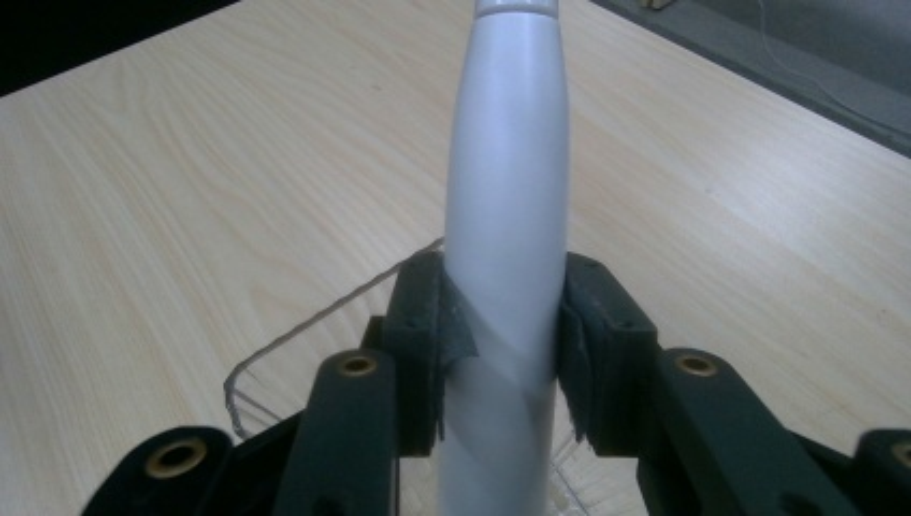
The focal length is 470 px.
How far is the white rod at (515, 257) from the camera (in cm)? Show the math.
Actual size ≈ 2.4 cm
Edge pixels: (444, 255), (565, 260)
Size in pixels = sqrt((565 - 444)^2 + (260 - 255)^2) = 121 px
Distance = focal length * actual size / size in pixels = 470 * 2.4 / 121 = 9.3 cm
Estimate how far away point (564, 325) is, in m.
0.090
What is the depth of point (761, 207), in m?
0.276
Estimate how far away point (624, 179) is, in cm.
29.0
